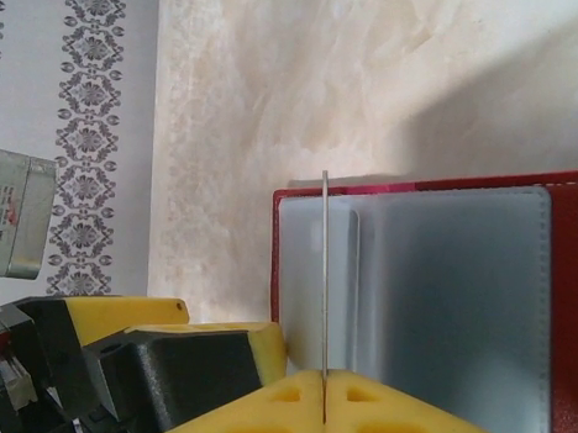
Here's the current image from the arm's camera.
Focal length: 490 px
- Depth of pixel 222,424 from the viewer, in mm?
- 72 mm
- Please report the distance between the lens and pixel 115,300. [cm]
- 26.0 cm
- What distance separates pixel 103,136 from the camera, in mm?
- 627 mm
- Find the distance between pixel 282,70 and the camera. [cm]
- 24.2 cm
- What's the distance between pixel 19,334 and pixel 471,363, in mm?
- 165 mm
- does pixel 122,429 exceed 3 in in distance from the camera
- yes
